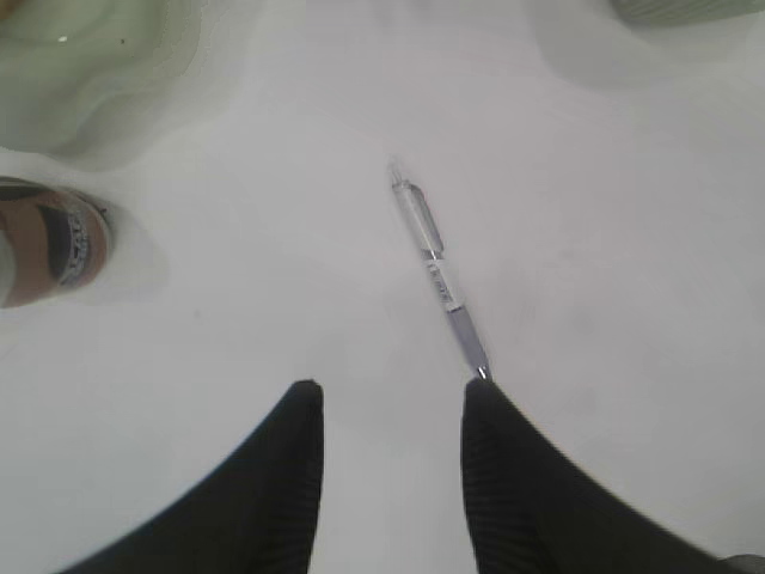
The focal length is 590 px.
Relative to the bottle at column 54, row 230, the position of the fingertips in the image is lower.
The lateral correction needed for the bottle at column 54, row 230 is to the left.
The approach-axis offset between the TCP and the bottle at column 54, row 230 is 13.6 centimeters.
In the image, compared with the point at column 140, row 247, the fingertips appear lower.
